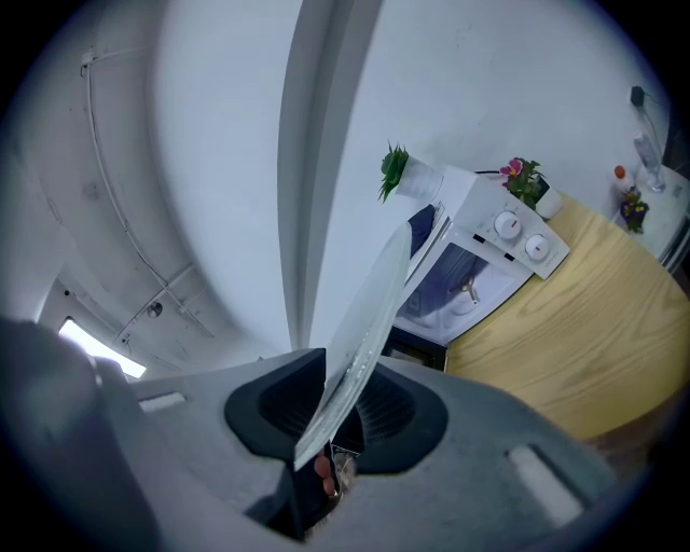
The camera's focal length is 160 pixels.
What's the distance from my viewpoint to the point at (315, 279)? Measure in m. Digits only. 1.005
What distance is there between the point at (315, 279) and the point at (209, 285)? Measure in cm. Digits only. 169.3
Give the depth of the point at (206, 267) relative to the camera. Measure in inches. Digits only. 55.3
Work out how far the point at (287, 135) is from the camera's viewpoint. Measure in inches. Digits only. 16.3
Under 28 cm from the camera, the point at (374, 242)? No
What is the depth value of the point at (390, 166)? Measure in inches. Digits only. 12.5
